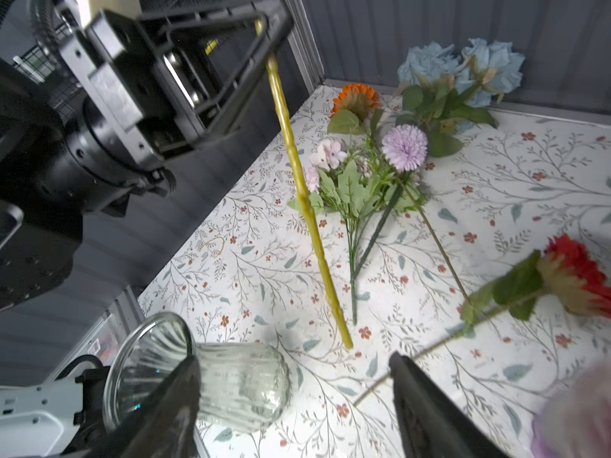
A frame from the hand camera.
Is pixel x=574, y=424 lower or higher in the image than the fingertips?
Pixel x=574, y=424 is lower in the image.
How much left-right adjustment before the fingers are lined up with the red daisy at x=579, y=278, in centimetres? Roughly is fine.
Approximately 28 cm to the right.
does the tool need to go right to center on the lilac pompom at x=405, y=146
yes
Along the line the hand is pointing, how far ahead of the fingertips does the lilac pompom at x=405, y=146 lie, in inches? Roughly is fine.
Approx. 12 in.
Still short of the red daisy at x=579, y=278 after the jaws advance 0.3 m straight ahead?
no
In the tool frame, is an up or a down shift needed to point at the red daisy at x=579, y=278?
Shift down.
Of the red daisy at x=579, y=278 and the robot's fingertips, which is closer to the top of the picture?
The red daisy at x=579, y=278 is nearer the top of the picture than the robot's fingertips.
